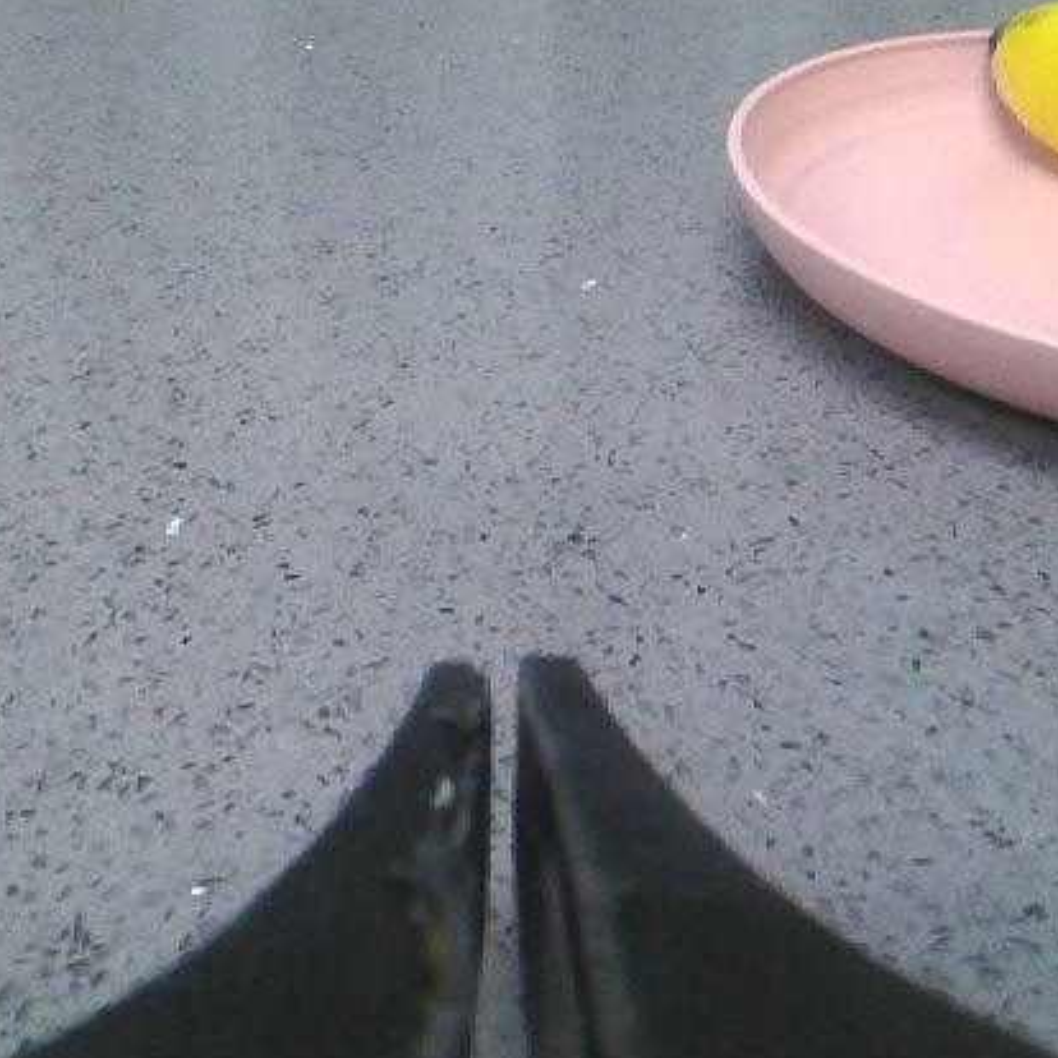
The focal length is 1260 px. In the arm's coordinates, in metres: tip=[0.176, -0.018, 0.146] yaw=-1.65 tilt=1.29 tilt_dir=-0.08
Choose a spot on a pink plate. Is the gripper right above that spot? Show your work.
Pink plate: pixel (967, 249)
Where the gripper would land: (469, 1053)
Gap right in the picture ≈ 0.118 m
Gap up in the picture ≈ 0.207 m
Picture right, in the arm's axes = (cos(yaw), sin(yaw)) = (cos(-1.65), sin(-1.65)) = (-0.079, -0.997)
Picture up, in the arm's axes = (-sin(yaw), cos(yaw)) = (0.997, -0.079)
Move = gap right × picture right + gap up × picture up = 0.118 × (-0.079, -0.997) + 0.207 × (0.997, -0.079) = (0.197, -0.134) m
New position = tip + move = (0.176, -0.018) + (0.197, -0.134) = (0.373, -0.152) m
Length of the move = √(0.197² + (-0.134)²) = 0.238 m
Lined up (within 0.02 m)? 0.238 ≥ 0.02, so no
